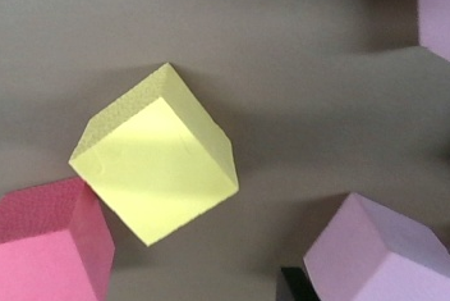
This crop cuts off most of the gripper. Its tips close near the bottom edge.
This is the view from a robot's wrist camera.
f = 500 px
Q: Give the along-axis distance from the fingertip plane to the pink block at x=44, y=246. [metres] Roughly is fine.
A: 0.11
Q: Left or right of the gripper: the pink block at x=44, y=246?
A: left
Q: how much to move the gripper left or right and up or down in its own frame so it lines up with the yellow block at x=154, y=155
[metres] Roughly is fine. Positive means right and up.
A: (0.01, 0.03)
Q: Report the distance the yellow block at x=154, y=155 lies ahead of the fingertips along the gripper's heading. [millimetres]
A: 86
